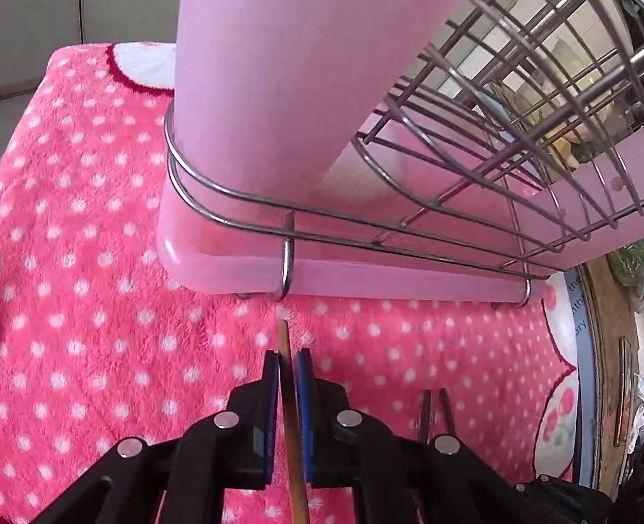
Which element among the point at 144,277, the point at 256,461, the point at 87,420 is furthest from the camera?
the point at 144,277

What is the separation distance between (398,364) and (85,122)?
22.3 cm

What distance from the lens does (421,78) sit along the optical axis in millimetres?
110

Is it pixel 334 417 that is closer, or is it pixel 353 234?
pixel 334 417

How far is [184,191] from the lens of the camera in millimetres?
101

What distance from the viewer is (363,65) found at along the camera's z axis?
5.5cm

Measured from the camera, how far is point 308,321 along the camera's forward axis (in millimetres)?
150

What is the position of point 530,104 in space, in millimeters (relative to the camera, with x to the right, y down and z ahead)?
(334, -249, 367)

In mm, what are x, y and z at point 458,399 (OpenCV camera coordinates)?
(88, 84, 171)

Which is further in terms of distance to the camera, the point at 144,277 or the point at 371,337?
the point at 371,337

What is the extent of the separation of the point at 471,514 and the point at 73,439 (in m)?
0.141

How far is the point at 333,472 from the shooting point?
6.5cm

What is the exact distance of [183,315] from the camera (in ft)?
0.414

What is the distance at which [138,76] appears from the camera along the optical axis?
0.149 m

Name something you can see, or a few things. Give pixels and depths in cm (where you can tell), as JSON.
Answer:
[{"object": "wire drying rack", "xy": [343, 228]}, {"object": "tall pink utensil holder", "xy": [271, 62], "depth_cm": 5.1}, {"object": "light wooden chopstick", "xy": [298, 470]}]

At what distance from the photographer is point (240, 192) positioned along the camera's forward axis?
9.1 centimetres

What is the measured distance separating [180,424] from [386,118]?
0.163 metres

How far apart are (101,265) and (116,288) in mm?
13
